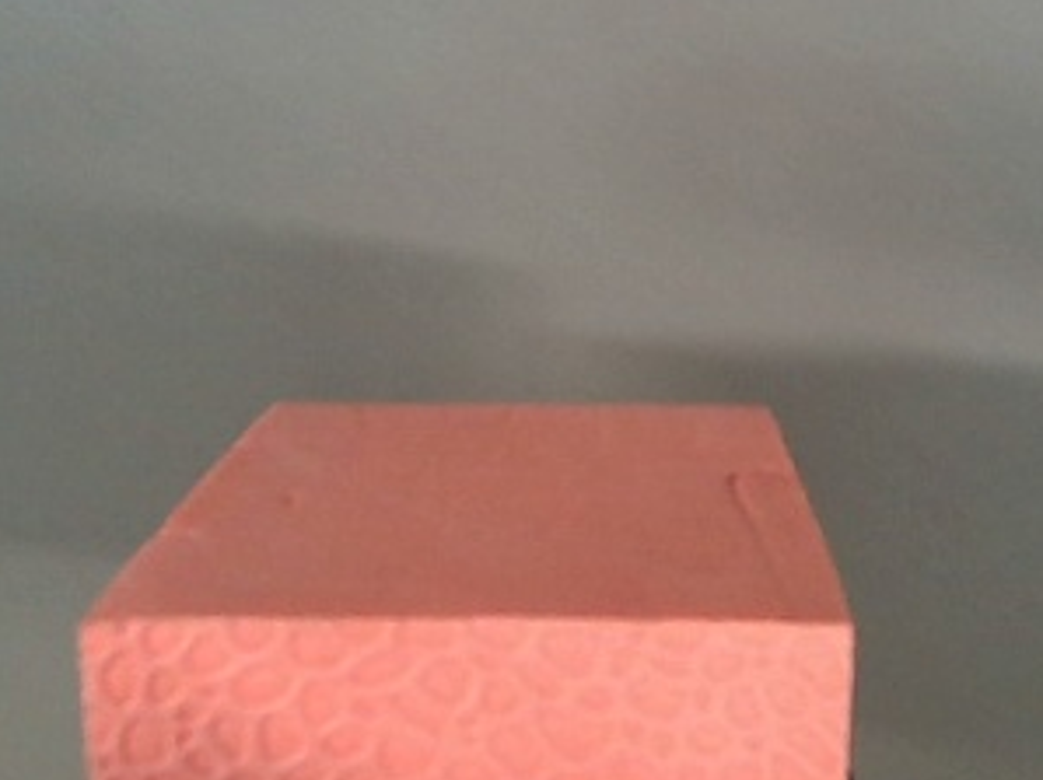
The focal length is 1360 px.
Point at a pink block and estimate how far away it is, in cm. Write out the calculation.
Location: (470, 690)
Endpoints: (89, 753), (845, 753)
Size in pixels = 845 - 89 = 756 px
Physical size ≈ 5.9 cm
Distance = focal length * physical size / size in pixels = 1360 * 5.9 / 756 = 10.6 cm
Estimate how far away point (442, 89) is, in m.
0.230
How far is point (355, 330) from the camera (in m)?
0.240
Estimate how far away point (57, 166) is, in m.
0.238
